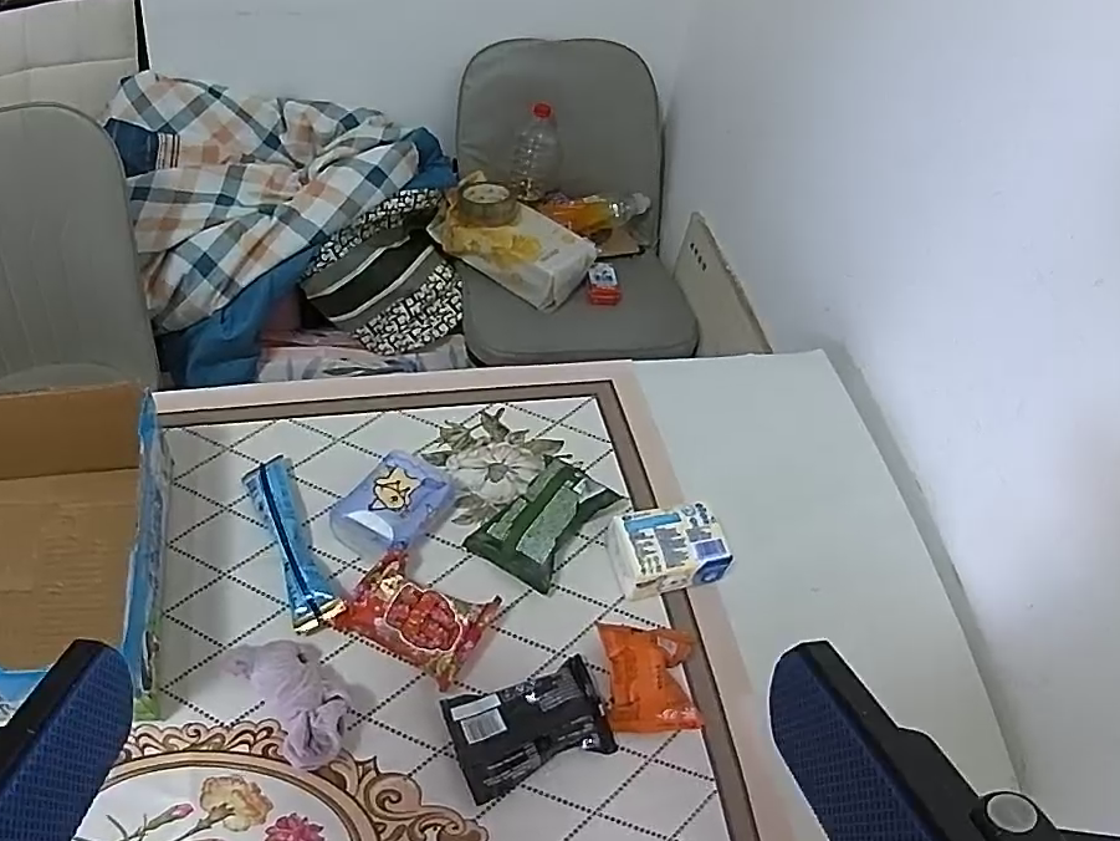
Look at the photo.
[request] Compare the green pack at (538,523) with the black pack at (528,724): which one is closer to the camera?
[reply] The black pack
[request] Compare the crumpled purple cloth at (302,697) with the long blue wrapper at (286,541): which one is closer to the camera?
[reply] The crumpled purple cloth
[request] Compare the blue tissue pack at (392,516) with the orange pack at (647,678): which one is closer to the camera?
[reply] The orange pack
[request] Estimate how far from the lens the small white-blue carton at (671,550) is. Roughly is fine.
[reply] 62 centimeters
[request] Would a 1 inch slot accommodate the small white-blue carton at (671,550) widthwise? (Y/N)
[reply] N
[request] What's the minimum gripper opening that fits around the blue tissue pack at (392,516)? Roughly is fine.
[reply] 11 centimeters
